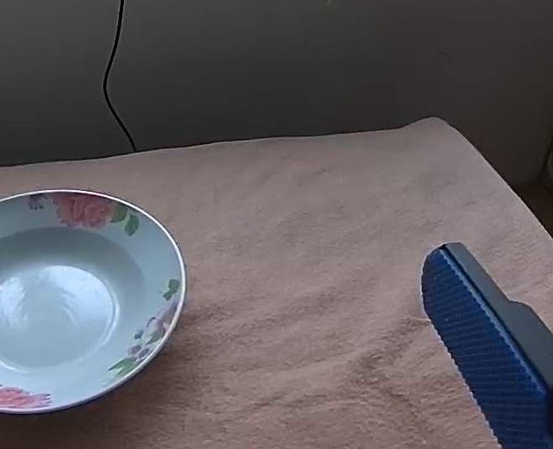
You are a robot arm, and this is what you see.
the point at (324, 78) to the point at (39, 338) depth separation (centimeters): 31.5
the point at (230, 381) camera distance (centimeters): 28.1
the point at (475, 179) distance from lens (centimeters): 43.0
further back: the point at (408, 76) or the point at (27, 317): point at (408, 76)
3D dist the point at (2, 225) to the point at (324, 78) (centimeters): 41.3
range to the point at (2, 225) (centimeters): 32.7
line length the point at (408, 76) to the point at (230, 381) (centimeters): 49.0
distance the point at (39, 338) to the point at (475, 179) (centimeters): 36.1
